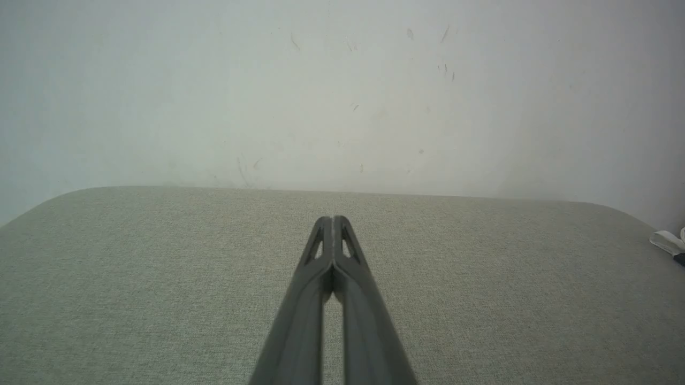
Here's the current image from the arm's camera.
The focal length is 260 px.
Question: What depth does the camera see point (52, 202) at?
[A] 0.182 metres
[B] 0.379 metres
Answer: B

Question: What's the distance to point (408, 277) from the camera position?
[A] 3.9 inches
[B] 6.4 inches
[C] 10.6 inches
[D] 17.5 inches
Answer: C

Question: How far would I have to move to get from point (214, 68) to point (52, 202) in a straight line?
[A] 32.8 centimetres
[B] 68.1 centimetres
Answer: A

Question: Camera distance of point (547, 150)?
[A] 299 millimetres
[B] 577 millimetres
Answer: B

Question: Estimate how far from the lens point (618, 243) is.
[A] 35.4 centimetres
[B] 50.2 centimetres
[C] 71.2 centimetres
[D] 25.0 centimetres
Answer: A

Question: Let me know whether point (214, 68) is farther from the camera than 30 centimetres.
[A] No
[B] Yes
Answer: B

